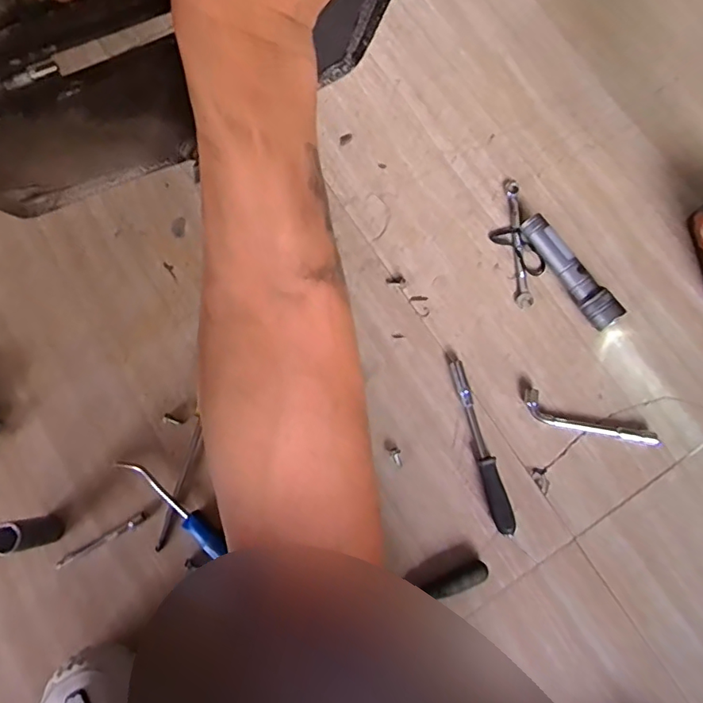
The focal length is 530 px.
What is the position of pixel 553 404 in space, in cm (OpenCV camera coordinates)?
(21.9, 5.7, 57.2)

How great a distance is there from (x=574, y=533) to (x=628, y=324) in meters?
0.236

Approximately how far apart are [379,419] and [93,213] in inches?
16.25

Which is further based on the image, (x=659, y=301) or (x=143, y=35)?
(x=659, y=301)

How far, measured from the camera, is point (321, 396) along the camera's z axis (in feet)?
0.763

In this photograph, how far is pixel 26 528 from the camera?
55.2 cm

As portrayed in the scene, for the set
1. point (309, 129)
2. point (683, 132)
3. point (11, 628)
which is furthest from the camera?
point (683, 132)

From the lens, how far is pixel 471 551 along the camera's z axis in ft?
1.792

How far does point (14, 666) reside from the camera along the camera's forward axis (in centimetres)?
52.7

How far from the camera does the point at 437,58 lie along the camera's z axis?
0.679 m

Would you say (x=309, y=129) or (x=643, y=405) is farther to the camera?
(x=643, y=405)

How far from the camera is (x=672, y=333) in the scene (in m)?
0.575

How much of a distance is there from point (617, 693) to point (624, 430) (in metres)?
0.253

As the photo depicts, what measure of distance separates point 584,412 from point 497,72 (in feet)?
1.430

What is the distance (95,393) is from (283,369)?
0.449 metres

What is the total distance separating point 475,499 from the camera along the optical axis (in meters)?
0.557

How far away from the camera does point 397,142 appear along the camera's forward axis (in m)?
0.655

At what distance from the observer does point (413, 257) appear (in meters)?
0.619

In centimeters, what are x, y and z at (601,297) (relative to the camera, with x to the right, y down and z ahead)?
(26.8, -5.7, 56.6)

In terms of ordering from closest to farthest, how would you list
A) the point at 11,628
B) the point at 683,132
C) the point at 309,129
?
the point at 309,129 → the point at 11,628 → the point at 683,132

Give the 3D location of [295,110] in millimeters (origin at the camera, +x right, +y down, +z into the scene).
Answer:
(-23, -97, 214)

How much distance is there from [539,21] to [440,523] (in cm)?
63.4

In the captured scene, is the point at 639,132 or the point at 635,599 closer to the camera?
the point at 635,599
